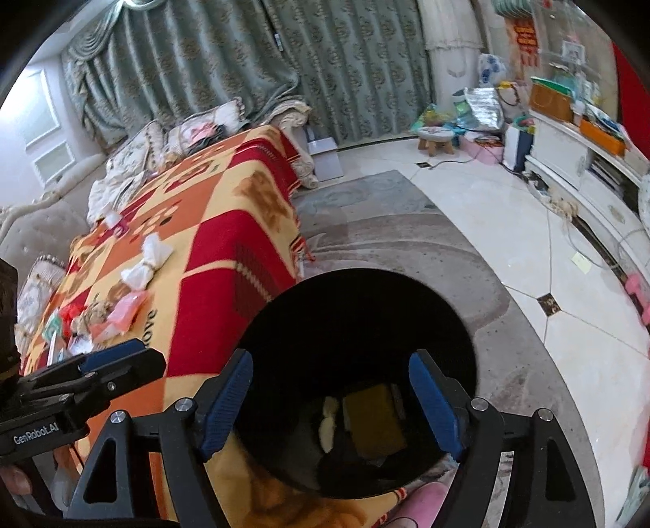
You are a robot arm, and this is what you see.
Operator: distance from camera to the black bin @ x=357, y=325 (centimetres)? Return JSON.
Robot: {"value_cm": 26.3}
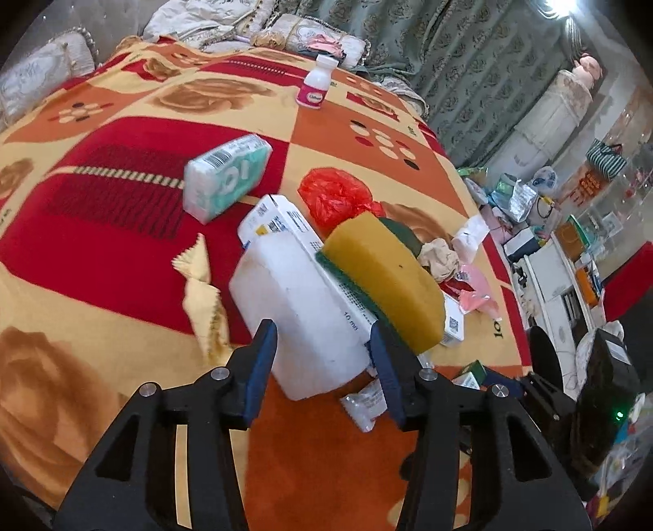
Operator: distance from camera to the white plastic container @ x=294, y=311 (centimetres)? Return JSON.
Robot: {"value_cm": 12.4}
